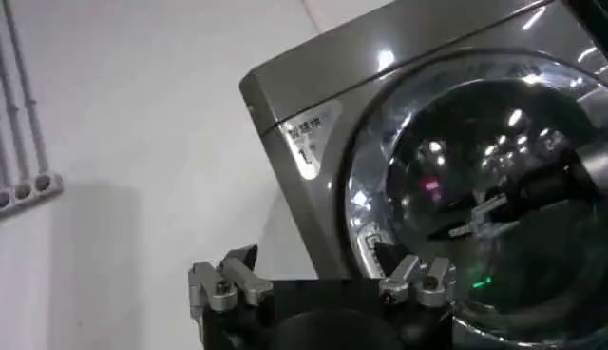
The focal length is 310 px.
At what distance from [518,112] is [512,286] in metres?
0.307

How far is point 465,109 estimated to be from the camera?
0.569 metres

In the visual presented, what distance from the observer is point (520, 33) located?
1.797 ft

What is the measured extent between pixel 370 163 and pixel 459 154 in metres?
0.174

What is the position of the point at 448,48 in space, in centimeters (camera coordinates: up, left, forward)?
(23.4, -25.7, 55.7)

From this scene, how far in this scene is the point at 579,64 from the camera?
0.540 metres

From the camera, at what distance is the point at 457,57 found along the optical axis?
1.805 ft

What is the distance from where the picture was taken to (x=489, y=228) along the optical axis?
0.551 m

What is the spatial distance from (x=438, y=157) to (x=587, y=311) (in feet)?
1.075

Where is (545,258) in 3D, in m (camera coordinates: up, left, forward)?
(-0.136, -0.414, 0.534)

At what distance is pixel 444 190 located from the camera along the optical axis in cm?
57.6

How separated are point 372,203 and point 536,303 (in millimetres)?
318

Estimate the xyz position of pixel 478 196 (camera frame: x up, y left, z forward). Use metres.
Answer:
(-0.031, -0.315, 0.566)

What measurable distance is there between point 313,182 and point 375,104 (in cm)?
17.9

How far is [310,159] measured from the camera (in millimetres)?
575

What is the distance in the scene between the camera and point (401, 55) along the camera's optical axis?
0.570m

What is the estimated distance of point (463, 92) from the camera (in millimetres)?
556

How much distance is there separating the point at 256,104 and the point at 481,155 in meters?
0.436
